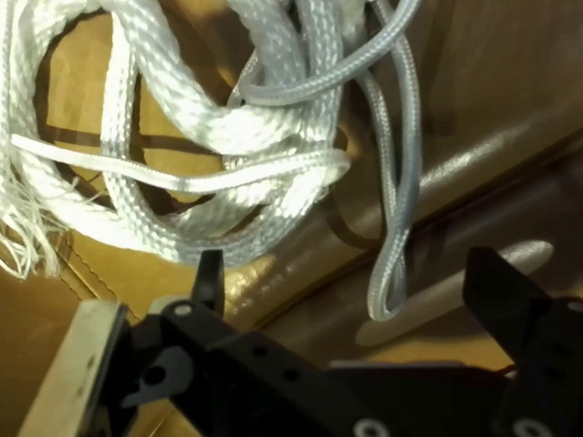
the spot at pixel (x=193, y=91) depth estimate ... 17.9 cm
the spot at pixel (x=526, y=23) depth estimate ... 19.0 cm
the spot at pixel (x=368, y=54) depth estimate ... 17.6 cm
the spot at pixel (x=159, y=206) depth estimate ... 21.6 cm
